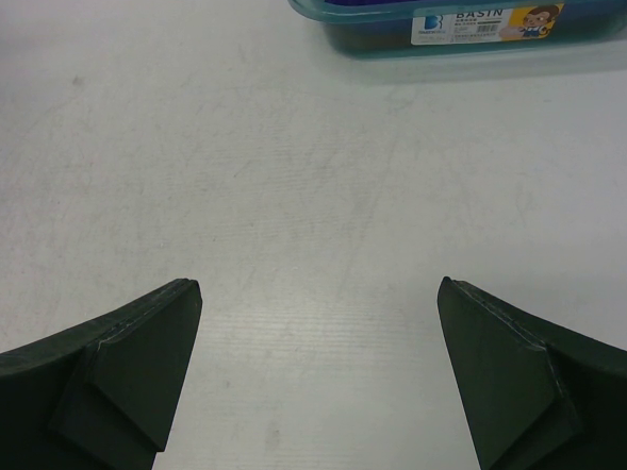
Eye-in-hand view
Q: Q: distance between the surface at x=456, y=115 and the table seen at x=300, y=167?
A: Around 0.157 m
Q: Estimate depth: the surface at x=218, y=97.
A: Around 0.462 m
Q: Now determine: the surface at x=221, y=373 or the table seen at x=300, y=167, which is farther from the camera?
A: The table seen at x=300, y=167
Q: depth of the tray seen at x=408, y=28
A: Around 0.380 m
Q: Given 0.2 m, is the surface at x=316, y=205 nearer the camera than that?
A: Nope
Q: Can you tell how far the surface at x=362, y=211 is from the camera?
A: Around 0.377 m
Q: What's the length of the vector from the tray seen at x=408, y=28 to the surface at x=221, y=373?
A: Around 0.348 m
